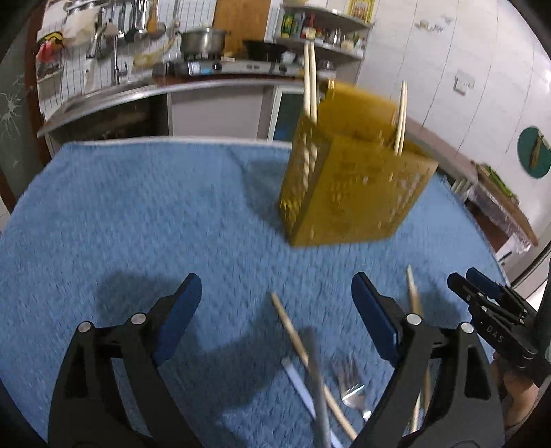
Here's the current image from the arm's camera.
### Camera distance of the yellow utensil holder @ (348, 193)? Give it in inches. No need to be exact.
Estimated at 7 in.

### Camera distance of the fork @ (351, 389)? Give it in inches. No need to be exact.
Estimated at 5 in.

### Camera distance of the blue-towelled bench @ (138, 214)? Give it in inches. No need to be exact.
Estimated at 9 in.

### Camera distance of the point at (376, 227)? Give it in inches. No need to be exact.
Estimated at 10 in.

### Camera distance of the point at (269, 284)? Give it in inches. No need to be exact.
Estimated at 8 in.

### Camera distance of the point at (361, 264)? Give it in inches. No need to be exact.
Estimated at 9 in.

